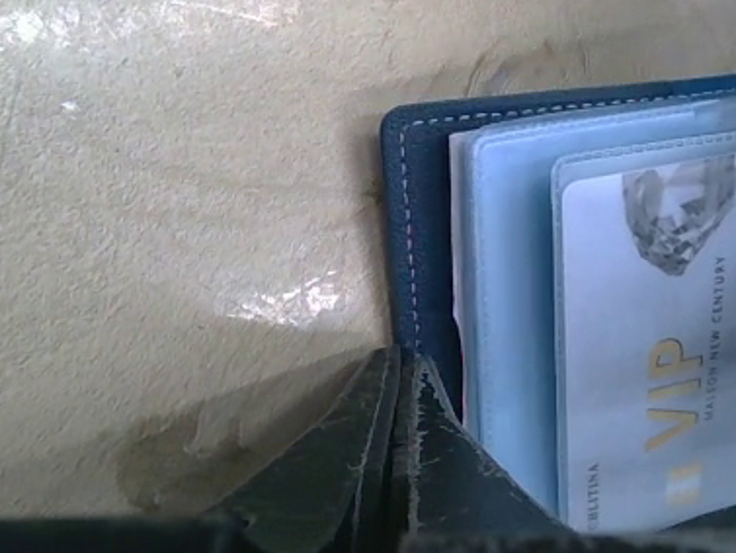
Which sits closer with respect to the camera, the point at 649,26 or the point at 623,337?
the point at 623,337

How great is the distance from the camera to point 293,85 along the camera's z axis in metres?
0.134

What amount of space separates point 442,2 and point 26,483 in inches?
4.39

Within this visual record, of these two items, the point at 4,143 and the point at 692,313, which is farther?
the point at 692,313

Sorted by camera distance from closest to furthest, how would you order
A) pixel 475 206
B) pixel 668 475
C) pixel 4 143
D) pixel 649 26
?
pixel 4 143, pixel 475 206, pixel 668 475, pixel 649 26

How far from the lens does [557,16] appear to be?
0.546 ft

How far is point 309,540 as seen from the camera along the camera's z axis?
68 millimetres

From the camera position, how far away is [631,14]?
0.179m

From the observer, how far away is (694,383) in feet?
0.479

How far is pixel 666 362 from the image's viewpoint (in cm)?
14.3

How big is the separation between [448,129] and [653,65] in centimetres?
8.1

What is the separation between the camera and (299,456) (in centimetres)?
9.5

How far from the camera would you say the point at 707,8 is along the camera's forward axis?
196 mm

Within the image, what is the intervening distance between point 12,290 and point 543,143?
0.289ft

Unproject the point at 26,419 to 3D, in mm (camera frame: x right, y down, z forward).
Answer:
(-50, 21, 119)

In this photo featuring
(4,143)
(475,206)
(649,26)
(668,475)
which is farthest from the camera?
(649,26)

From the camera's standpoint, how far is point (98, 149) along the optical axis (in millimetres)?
119

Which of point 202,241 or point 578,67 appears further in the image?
point 578,67

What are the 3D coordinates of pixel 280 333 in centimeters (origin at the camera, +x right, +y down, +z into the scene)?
(-1.5, 1.0, 13.9)

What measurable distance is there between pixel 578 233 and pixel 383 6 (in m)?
0.056

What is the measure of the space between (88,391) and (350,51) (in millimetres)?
73

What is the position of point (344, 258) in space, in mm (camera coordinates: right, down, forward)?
(-4, -3, 145)

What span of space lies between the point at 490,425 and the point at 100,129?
3.47 inches
